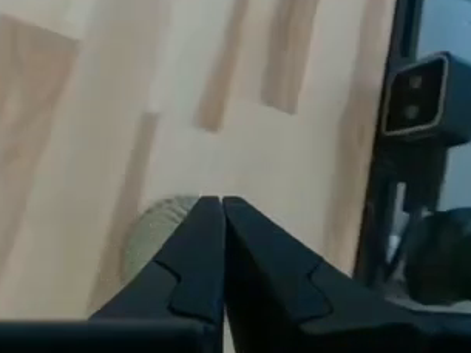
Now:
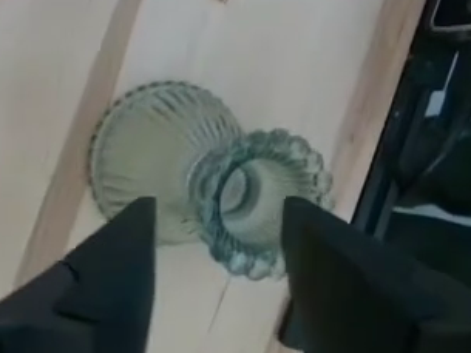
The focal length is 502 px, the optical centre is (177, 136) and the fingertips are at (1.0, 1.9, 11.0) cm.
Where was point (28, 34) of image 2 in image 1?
[70, 173]
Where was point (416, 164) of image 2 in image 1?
[393, 247]
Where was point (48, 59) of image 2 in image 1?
[86, 190]
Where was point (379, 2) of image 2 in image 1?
[339, 114]
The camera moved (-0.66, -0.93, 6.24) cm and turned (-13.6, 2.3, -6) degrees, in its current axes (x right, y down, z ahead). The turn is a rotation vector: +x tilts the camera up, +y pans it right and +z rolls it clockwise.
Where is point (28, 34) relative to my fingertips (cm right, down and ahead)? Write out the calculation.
In image 1: (70, 173)
Lens distortion: small
With the camera's turn undone = (70, 173) rotated by (13.6, -2.3, 6) degrees = (50, 40)
Shift in x = 50 - 28 = 22 px
Pixels from centre = 50 - 177 = -127 px
Depth = (focal length * move right - pixels from centre * move ahead) / shift = (502 * (-0.66) - (-127) * 6.24) / 22 = (-331.32 - (-792.48)) / 22 = 461.16 / 22 = 21.0 cm
Right of the camera = (x - centre x) * depth / focal length = (28 - 177) * 21.0 / 502 = -6.2 cm
Down from the camera = (y - centre y) * depth / focal length = (34 - 136) * 21.0 / 502 = -4.3 cm
Offset = (right, down, depth) - fingertips = (-6.2, -4.3, 21.0) - (1.0, 1.9, 11.0) = (-7.2, -6.2, 10.0) cm
Between the fingers? no
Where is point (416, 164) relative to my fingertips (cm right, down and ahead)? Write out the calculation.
In image 1: (393, 247)
Lens distortion: small
With the camera's turn undone = (393, 247) rotated by (13.6, -2.3, 6) degrees = (358, 145)
Shift in x = 358 - 416 = -58 px
Pixels from centre = 358 - 177 = 181 px
Depth = (focal length * move right - pixels from centre * move ahead) / shift = (502 * (-0.66) - 181 * 6.24) / (-58) = (-331.32 - 1129.44) / (-58) = -1460.76 / (-58) = 25.2 cm
Right of the camera = (x - centre x) * depth / focal length = (416 - 177) * 25.2 / 502 = 12.0 cm
Down from the camera = (y - centre y) * depth / focal length = (164 - 136) * 25.2 / 502 = 1.4 cm
Offset = (right, down, depth) - fingertips = (12.0, 1.4, 25.2) - (1.0, 1.9, 11.0) = (11.0, -0.5, 14.2) cm
Between the fingers? no
